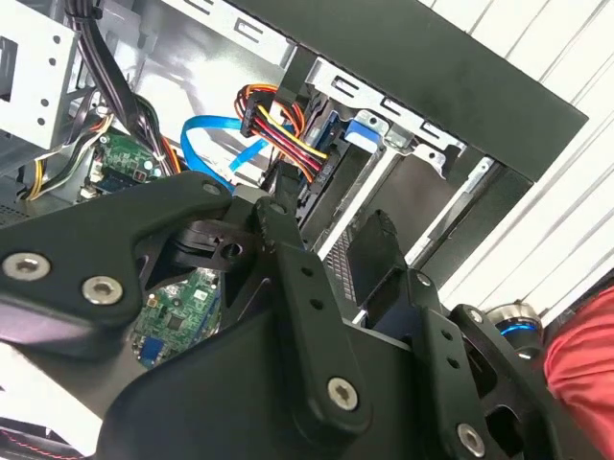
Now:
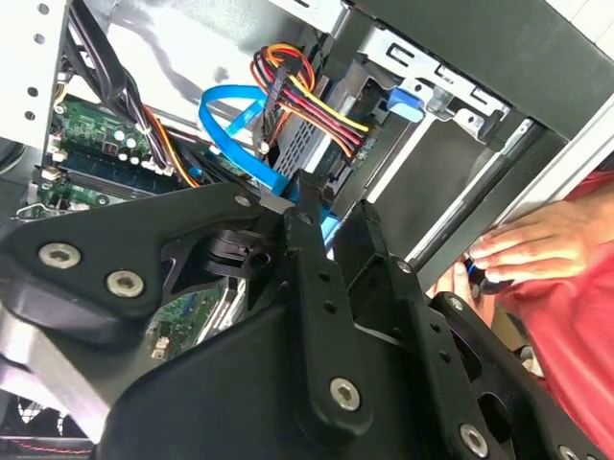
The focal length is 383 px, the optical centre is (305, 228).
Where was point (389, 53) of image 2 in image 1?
[335, 84]
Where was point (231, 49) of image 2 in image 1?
hidden
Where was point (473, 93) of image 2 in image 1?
[423, 127]
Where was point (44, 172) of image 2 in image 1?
[83, 191]
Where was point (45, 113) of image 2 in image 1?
[53, 120]
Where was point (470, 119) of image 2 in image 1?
[431, 155]
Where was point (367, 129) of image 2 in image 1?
[325, 156]
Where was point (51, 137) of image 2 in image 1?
[94, 162]
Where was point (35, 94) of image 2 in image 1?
[46, 104]
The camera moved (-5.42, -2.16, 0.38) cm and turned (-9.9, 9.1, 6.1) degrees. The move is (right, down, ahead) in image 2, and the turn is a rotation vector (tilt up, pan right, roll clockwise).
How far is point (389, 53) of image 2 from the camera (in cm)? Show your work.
In image 1: (335, 84)
Lens distortion: small
With the camera's turn undone = (335, 84) rotated by (9.9, -9.1, -6.1) degrees = (253, 2)
Shift in x = 253 − 389 = -136 px
Pixels from centre = 253 − 305 = -52 px
Depth = (focal length × move right − pixels from centre × move ahead) / shift = (383 × (-5.42) − (-52) × 0.38) / (-136) = (-2075.86 − (-19.76)) / (-136) = -2056.1 / (-136) = 15.1 cm
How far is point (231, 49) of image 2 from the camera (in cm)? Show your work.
In image 1: hidden, so can't triangulate
Depth ≈ 29.4 cm
